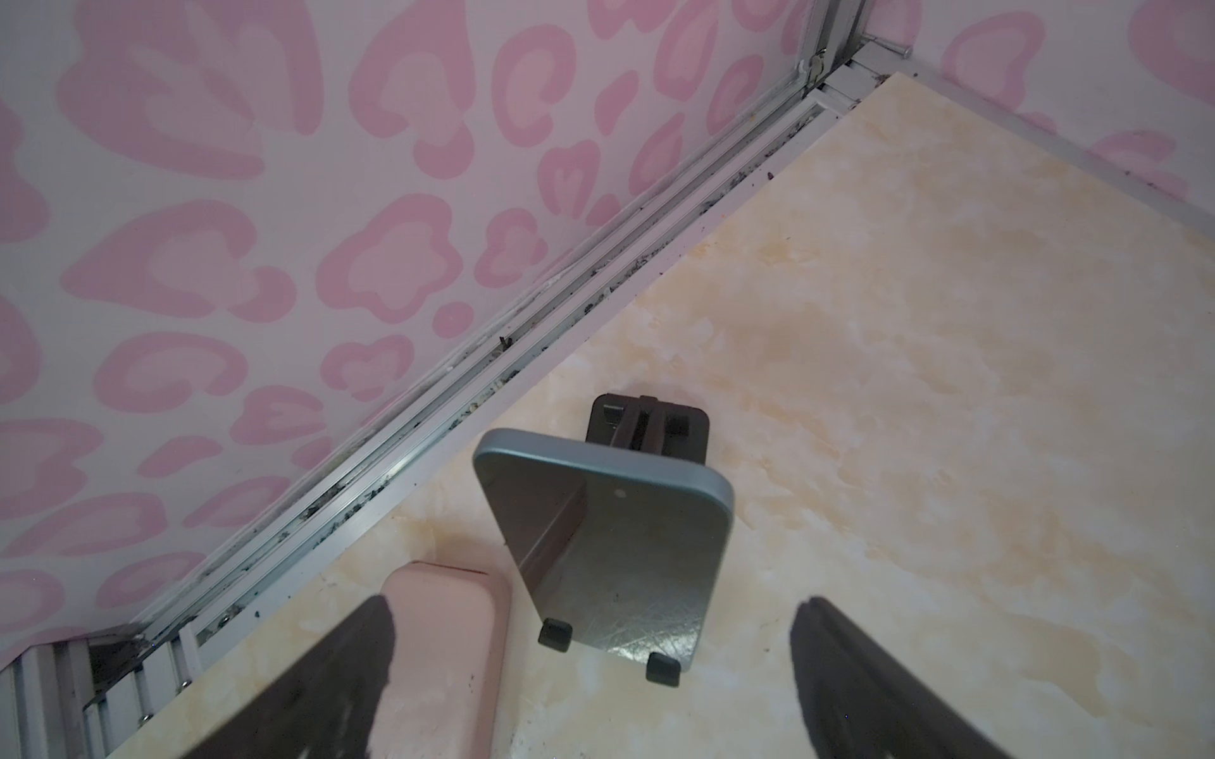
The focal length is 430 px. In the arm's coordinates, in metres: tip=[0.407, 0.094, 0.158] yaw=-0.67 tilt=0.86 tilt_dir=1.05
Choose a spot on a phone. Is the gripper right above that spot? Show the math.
Phone: at (612, 545)
Going straight down, the gripper lands at: (617, 600)
Error right in the picture ≈ 0.003 m
Error up in the picture ≈ 0.016 m
Picture right, in the arm's axes = (cos(yaw), sin(yaw)) = (cos(-0.67), sin(-0.67)) = (0.784, -0.621)
Picture up, in the arm's axes = (-sin(yaw), cos(yaw)) = (0.621, 0.784)
Move = error right * picture right + error up * picture up = 0.003 * (0.784, -0.621) + 0.016 * (0.621, 0.784) = (0.012, 0.011) m
Target = tip + move = (0.407, 0.094) + (0.012, 0.011) = (0.419, 0.105) m
Length of the move = sqrt(0.012^2 + 0.011^2) = 0.016 m
Lined up (within 0.02 m)? 0.016 < 0.02, so yes
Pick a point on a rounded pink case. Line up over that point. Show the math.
Rounded pink case: at (447, 630)
Going straight down, the gripper lands at: (617, 600)
Error right in the picture ≈ -0.092 m
Error up in the picture ≈ -0.018 m
Picture right, in the arm's axes = (cos(yaw), sin(yaw)) = (cos(-0.67), sin(-0.67)) = (0.784, -0.621)
Picture up, in the arm's axes = (-sin(yaw), cos(yaw)) = (0.621, 0.784)
Move = error right * picture right + error up * picture up = -0.092 * (0.784, -0.621) + (-0.018) * (0.621, 0.784) = (-0.083, 0.043) m
Target = tip + move = (0.407, 0.094) + (-0.083, 0.043) = (0.324, 0.137) m
Length of the move = sqrt((-0.083)^2 + 0.043^2) = 0.093 m
Lined up to begin with (within 0.02 m)? 0.093 >= 0.02, so no
